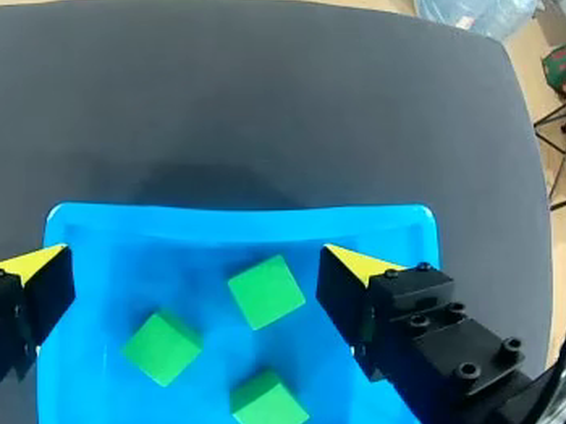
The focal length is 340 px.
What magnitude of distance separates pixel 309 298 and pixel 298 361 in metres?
0.04

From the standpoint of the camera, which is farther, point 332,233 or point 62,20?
point 62,20

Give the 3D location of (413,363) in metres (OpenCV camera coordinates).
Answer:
(0.031, 0.035, 0.069)

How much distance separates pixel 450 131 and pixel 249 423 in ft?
0.79

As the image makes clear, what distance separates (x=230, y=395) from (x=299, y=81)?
20.9 cm

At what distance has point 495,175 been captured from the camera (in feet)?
0.83

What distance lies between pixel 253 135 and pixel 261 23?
9.4 cm

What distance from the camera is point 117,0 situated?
8.18 inches

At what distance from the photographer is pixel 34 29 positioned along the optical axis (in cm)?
19.1

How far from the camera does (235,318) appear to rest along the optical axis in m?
0.19

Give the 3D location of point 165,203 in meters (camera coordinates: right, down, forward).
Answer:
(-0.069, -0.004, 0.196)

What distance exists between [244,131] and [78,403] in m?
0.19

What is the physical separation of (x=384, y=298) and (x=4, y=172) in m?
0.23

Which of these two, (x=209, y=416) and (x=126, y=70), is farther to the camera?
(x=126, y=70)

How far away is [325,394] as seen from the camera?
0.20 m

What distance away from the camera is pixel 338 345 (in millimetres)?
202

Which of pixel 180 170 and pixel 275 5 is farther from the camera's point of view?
pixel 275 5

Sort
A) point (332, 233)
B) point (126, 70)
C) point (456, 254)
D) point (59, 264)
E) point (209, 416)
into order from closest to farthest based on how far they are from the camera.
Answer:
point (59, 264), point (332, 233), point (209, 416), point (126, 70), point (456, 254)

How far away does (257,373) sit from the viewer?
189 millimetres

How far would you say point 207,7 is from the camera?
223 mm

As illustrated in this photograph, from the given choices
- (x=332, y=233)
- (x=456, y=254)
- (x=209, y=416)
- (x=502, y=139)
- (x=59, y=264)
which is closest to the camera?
(x=59, y=264)

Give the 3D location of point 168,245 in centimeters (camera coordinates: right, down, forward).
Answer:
(-6.3, 2.0, 18.7)

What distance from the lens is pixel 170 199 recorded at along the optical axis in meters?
0.20
